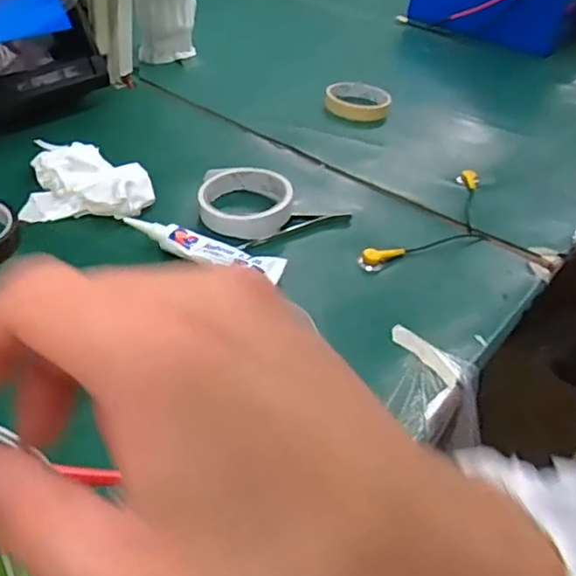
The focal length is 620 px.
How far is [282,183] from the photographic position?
0.60 meters

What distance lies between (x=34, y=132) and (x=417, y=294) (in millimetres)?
454

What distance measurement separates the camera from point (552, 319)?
1.19 metres

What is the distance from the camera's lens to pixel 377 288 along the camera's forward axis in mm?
551

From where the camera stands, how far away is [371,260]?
0.56 meters

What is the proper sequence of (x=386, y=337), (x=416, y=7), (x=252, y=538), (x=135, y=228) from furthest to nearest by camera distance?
(x=416, y=7) > (x=135, y=228) > (x=386, y=337) > (x=252, y=538)

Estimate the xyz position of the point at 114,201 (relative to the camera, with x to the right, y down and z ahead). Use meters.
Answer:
(-0.155, -0.077, 0.541)

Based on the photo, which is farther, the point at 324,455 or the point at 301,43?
the point at 301,43

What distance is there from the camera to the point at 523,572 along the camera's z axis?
16.2 centimetres

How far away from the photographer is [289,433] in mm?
132

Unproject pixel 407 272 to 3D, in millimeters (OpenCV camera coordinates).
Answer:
(104, -15, 560)

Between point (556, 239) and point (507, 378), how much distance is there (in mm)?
389

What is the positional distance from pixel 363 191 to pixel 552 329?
707 mm

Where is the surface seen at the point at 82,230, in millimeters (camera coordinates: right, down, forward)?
(-191, -53, 561)

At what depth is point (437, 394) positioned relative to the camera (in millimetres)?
453

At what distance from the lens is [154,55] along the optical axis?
2.743ft

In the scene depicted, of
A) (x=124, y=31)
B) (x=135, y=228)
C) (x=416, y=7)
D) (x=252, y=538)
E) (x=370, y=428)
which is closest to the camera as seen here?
(x=252, y=538)

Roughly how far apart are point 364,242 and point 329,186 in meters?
0.08

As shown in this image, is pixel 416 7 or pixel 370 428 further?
pixel 416 7

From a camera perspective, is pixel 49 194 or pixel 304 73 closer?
pixel 49 194

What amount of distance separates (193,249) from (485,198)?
1.402ft

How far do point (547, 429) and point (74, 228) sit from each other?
713 millimetres

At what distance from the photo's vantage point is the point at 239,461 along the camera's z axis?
0.410 feet
